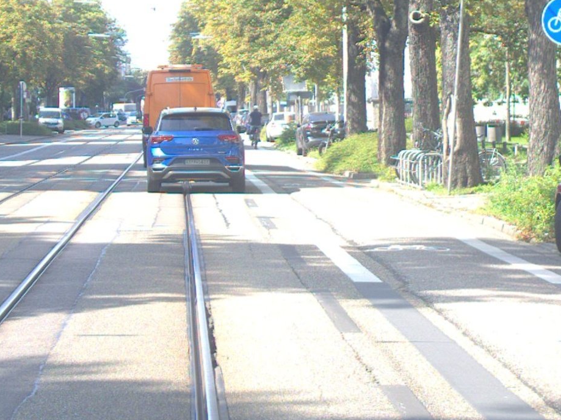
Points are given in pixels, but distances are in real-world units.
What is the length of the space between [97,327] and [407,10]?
121 feet

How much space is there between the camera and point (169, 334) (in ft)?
45.1

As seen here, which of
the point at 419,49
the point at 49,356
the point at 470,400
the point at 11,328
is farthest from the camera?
the point at 419,49

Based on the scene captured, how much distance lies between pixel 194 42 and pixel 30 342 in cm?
4086

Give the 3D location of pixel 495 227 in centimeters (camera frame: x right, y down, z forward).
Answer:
(270, 22, 2644)

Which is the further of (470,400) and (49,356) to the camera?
(49,356)

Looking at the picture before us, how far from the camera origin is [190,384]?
11312mm

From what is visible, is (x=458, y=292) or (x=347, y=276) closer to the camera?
(x=458, y=292)

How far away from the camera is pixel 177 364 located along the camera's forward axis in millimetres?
12053

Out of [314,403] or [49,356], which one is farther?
[49,356]

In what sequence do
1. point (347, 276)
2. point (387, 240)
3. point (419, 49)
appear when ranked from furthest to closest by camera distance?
point (419, 49) → point (387, 240) → point (347, 276)

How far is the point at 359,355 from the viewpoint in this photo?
1275cm

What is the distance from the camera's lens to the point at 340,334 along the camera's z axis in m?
13.9

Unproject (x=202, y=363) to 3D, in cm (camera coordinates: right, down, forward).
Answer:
(-46, 89, 1228)

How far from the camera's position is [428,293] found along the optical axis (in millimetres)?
17197

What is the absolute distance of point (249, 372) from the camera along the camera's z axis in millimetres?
11867

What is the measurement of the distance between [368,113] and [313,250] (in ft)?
128

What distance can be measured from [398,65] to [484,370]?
37.4m

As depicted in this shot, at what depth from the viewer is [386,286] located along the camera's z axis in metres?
17.7

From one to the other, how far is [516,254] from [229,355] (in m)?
9.41

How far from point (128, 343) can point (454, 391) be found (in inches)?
104

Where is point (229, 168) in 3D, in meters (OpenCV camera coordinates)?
(-0.88, -0.72, 36.68)

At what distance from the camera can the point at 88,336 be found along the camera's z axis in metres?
13.7
